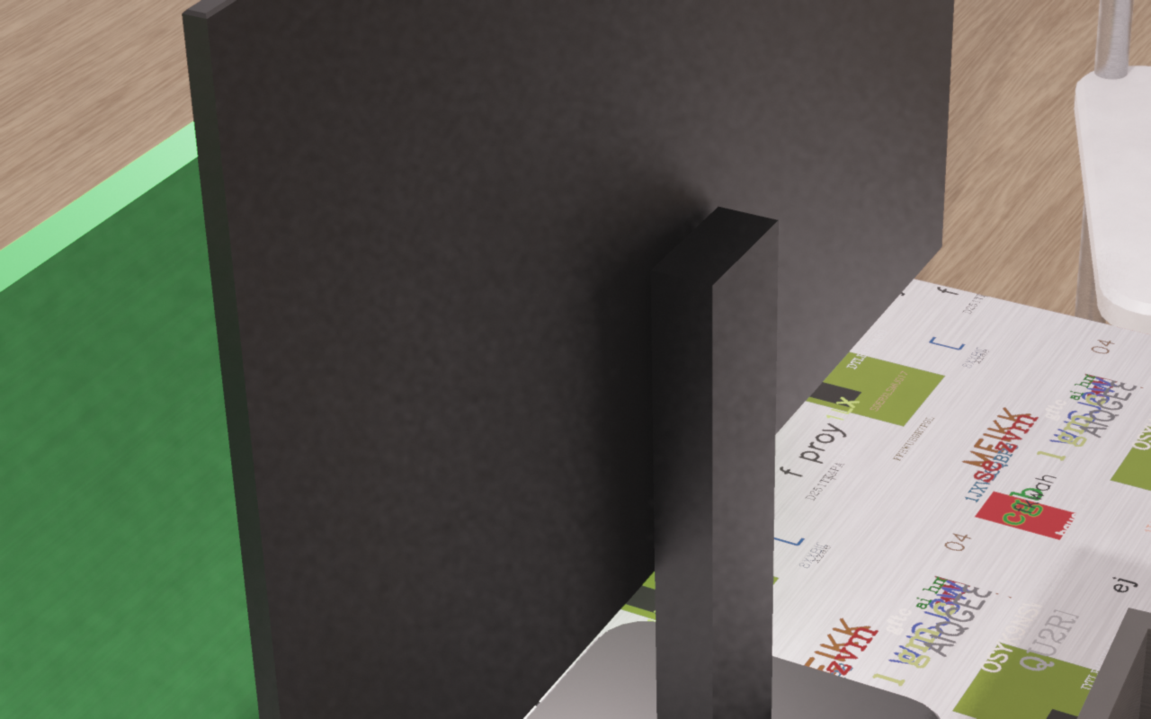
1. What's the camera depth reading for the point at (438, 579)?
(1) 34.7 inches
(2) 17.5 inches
1
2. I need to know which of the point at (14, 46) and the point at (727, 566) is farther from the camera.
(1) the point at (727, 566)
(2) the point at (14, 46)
2
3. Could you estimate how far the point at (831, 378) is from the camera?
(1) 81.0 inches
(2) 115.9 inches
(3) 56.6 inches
3
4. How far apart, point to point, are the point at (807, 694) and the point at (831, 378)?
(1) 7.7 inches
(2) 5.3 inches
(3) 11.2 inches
3
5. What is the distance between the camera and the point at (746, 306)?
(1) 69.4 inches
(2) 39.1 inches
2
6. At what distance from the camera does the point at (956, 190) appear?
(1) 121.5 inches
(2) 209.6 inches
1
